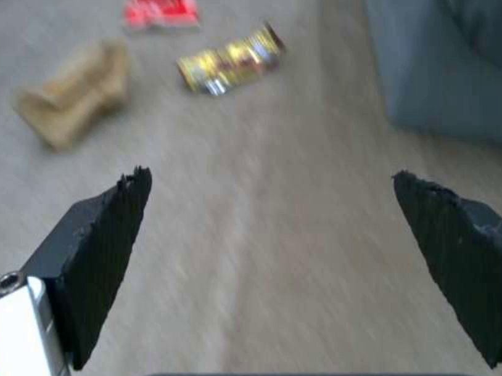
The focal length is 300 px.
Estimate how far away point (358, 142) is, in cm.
47.9
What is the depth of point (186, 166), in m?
0.449
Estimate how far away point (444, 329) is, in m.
0.321
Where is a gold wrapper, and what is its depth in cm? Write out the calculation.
Position in the image: (213, 70)
Edges: (186, 82), (282, 43)
Apparent size = √((282 - 186)² + (82 - 43)²) = 104 px
True size ≈ 19.8 cm
Distance from the camera = focal length × true size / apparent size = 300 × 19.8 / 104 = 57.1 cm
